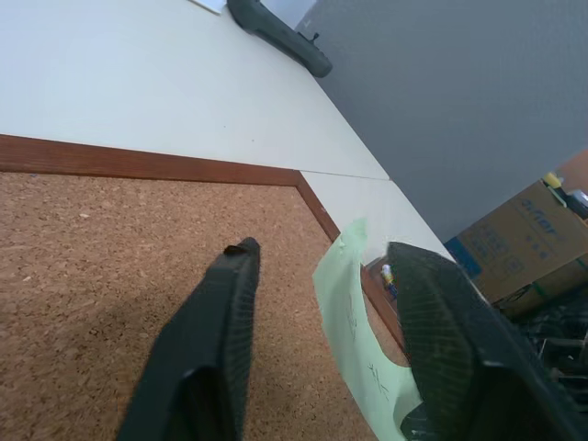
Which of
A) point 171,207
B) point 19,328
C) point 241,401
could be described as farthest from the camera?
point 171,207

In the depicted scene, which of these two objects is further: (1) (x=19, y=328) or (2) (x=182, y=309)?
(1) (x=19, y=328)

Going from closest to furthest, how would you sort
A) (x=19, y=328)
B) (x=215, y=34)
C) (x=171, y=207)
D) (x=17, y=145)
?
(x=19, y=328)
(x=17, y=145)
(x=171, y=207)
(x=215, y=34)

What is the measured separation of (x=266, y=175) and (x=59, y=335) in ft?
0.602

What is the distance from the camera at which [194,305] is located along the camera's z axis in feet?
0.262

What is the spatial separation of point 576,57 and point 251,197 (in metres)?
0.578

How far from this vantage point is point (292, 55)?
2.211ft

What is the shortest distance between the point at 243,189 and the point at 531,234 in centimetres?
115.8

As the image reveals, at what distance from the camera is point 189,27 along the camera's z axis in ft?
1.351

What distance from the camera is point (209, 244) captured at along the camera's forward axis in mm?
187

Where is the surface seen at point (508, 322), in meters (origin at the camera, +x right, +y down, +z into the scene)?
(0.041, 0.019, 0.068)

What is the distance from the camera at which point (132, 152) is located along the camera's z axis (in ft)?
0.617

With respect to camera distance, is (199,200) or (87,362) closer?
(87,362)

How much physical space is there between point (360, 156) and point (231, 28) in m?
0.271

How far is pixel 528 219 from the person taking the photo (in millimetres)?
1107

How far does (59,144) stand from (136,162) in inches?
1.40

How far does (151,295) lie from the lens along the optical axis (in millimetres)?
146

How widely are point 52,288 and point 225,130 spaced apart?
21.5cm

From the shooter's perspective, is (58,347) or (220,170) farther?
(220,170)

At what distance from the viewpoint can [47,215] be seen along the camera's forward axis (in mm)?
136

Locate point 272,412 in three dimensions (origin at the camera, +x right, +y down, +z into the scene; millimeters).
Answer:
(-10, 80, 150)

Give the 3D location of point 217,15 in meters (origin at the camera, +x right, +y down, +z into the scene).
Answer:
(-0.114, -0.301, 0.515)

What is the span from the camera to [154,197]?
183 millimetres
